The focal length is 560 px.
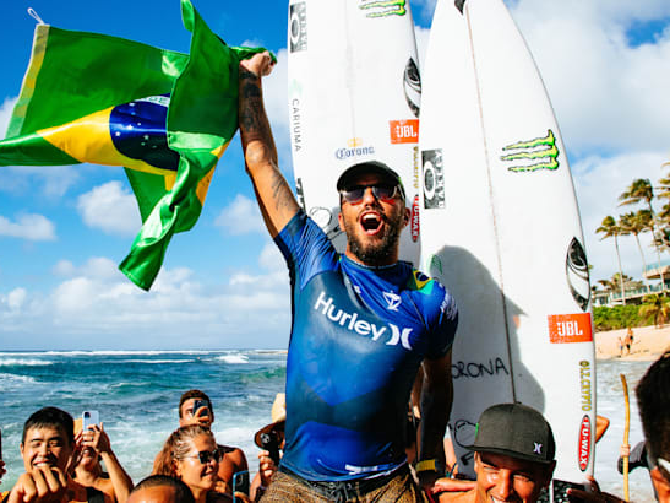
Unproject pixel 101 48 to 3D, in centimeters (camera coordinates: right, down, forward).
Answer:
(-134, -116, 312)

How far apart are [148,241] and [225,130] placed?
729 mm

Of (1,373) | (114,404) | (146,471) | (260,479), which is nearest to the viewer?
(260,479)

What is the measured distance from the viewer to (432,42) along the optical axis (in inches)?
169

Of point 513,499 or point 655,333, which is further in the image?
point 655,333

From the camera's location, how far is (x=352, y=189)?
259 cm

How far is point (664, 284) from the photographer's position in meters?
49.6

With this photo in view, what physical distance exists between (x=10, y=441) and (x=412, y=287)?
1472cm

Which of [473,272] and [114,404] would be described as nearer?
[473,272]

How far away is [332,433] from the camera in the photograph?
7.26 ft

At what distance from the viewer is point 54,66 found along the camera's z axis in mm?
3046

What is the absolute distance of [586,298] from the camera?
3.81 meters

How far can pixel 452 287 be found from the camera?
3769mm

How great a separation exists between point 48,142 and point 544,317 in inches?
125

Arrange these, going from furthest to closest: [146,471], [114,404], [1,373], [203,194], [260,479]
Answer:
[1,373] → [114,404] → [146,471] → [260,479] → [203,194]

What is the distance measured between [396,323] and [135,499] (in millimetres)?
1515

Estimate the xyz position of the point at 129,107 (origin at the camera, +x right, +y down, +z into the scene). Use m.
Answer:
(-1.16, -0.81, 3.08)

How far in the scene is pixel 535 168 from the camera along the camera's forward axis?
3863mm

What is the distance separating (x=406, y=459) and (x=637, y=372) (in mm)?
21834

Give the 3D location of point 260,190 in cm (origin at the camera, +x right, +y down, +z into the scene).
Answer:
(-35, -29, 260)

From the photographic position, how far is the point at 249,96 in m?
2.97

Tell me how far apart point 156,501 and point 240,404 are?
18.4 metres

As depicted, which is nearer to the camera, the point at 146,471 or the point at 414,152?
the point at 414,152
